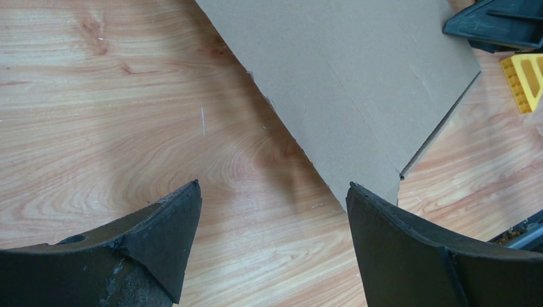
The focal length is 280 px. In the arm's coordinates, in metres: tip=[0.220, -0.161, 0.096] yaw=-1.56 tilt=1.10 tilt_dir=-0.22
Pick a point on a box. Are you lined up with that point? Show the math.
Box: at (346, 83)
Going straight down, the gripper lands at: (230, 192)
Gap right in the image ≈ 0.068 m
Gap up in the image ≈ 0.082 m
Image right, in the arm's axes = (cos(yaw), sin(yaw)) = (cos(-1.56), sin(-1.56)) = (0.011, -1.000)
Image up, in the arm's axes = (-sin(yaw), cos(yaw)) = (1.000, 0.011)
Move = gap right × image right + gap up × image up = 0.068 × (0.011, -1.000) + 0.082 × (1.000, 0.011) = (0.083, -0.067) m
New position = tip + move = (0.220, -0.161) + (0.083, -0.067) = (0.303, -0.228) m
Length of the move = √(0.083² + (-0.067)²) = 0.107 m
Lined up (within 0.02 m)? 0.107 ≥ 0.02, so no
